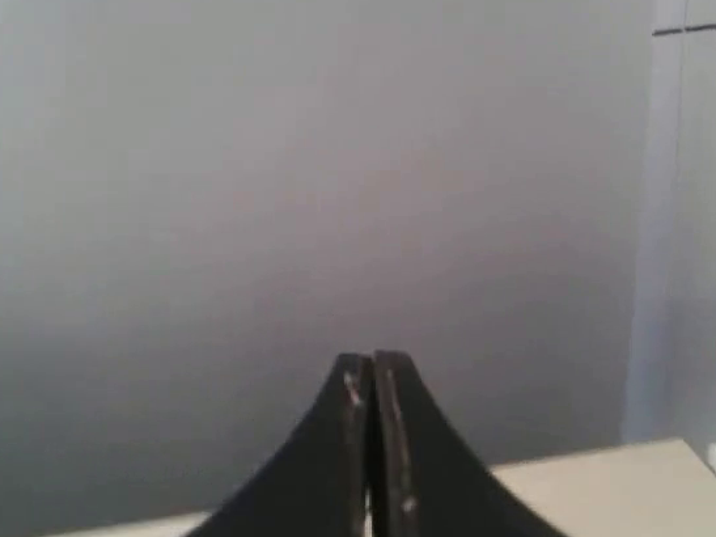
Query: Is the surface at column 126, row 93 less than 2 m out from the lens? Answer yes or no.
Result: yes
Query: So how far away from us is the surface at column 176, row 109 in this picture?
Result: Estimated at 0.675 m.
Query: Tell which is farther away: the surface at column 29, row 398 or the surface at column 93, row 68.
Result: the surface at column 29, row 398
